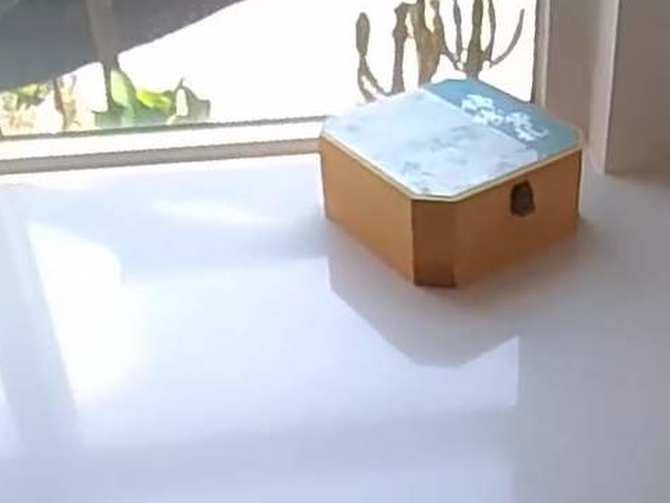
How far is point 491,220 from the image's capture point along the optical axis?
970 millimetres

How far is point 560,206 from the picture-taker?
103.5 centimetres

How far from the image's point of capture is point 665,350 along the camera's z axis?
125.0cm

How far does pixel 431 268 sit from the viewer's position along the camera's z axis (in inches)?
38.28

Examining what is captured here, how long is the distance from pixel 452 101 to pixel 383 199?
213 mm

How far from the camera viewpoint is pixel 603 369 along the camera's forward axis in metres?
1.34

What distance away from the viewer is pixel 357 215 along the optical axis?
1041 mm

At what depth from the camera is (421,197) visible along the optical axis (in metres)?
0.94

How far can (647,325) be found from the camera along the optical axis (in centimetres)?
127.1

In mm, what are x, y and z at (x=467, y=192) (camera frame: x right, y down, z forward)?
(135, -59, 938)

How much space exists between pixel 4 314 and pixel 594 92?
2.886 ft

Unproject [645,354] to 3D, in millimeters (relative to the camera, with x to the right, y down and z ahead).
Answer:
(435, 145, 1280)

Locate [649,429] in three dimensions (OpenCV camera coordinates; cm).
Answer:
(43.9, 24.8, 128.0)

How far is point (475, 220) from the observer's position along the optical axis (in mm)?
961
